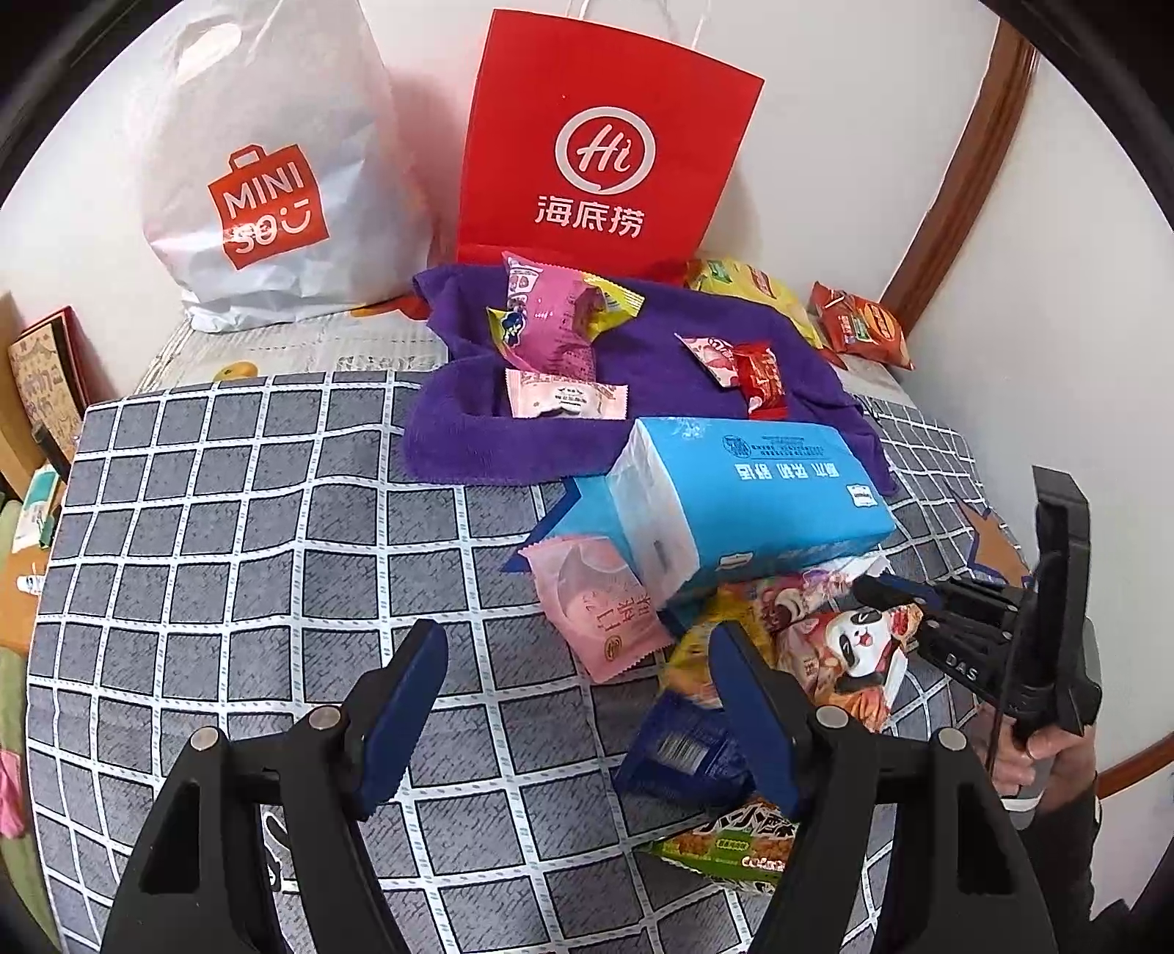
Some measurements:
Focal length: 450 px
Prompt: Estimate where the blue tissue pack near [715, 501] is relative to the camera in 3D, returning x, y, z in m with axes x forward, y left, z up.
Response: (0.198, -0.062, 0.004)

